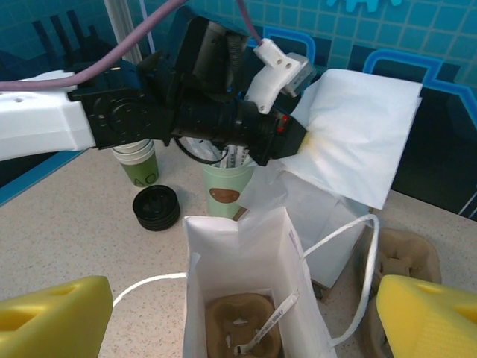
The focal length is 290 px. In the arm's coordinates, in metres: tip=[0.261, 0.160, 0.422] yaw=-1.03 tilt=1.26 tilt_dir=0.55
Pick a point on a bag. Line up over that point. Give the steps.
Bag: at (238, 254)
Spot straight below the gripper: below the image
Gap right in the image ~ -0.009 m
Gap up in the image ~ 0.146 m
Image right, in the arm's axes = (cos(yaw), sin(yaw)) = (cos(-1.03), sin(-1.03)) = (0.515, -0.857)
Image up, in the arm's axes = (-sin(yaw), cos(yaw)) = (0.857, 0.515)
Move = gap right * image right + gap up * image up = -0.009 * (0.515, -0.857) + 0.146 * (0.857, 0.515) = (0.120, 0.083) m
New position = tip + move = (0.261, 0.160) + (0.120, 0.083) = (0.381, 0.243) m
Distance to move = sqrt(0.120**2 + 0.083**2) = 0.146 m
Already lined up (within 0.02 m)? 0.146 >= 0.02, so no
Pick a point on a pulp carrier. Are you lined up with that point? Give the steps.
Pulp carrier: at (238, 328)
Spot straight below the gripper: below the image
Gap right in the image ~ -0.014 m
Gap up in the image ~ 0.127 m
Image right, in the arm's axes = (cos(yaw), sin(yaw)) = (cos(-1.03), sin(-1.03)) = (0.515, -0.857)
Image up, in the arm's axes = (-sin(yaw), cos(yaw)) = (0.857, 0.515)
Move = gap right * image right + gap up * image up = -0.014 * (0.515, -0.857) + 0.127 * (0.857, 0.515) = (0.102, 0.077) m
New position = tip + move = (0.261, 0.160) + (0.102, 0.077) = (0.363, 0.237) m
Distance to move = sqrt(0.102**2 + 0.077**2) = 0.128 m
Lined up (within 0.02 m)? 0.128 >= 0.02, so no
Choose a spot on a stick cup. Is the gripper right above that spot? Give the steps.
Stick cup: at (227, 187)
Spot straight below the gripper: below the image
Gap right in the image ~ -0.032 m
Gap up in the image ~ 0.333 m
Image right, in the arm's axes = (cos(yaw), sin(yaw)) = (cos(-1.03), sin(-1.03)) = (0.515, -0.857)
Image up, in the arm's axes = (-sin(yaw), cos(yaw)) = (0.857, 0.515)
Move = gap right * image right + gap up * image up = -0.032 * (0.515, -0.857) + 0.333 * (0.857, 0.515) = (0.269, 0.199) m
New position = tip + move = (0.261, 0.160) + (0.269, 0.199) = (0.530, 0.359) m
Distance to move = sqrt(0.269**2 + 0.199**2) = 0.335 m
Lined up (within 0.02 m)? 0.335 >= 0.02, so no
